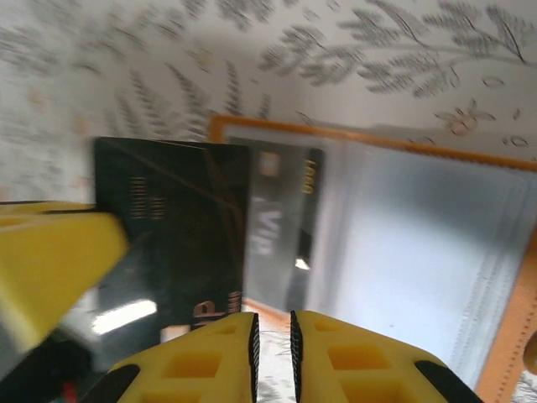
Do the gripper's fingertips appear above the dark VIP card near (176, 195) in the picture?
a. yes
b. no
b
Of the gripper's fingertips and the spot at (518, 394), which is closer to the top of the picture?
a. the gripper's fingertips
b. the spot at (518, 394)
a
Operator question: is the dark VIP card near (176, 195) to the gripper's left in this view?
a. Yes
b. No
a
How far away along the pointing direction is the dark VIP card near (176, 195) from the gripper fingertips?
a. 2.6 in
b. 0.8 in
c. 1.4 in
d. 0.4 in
c
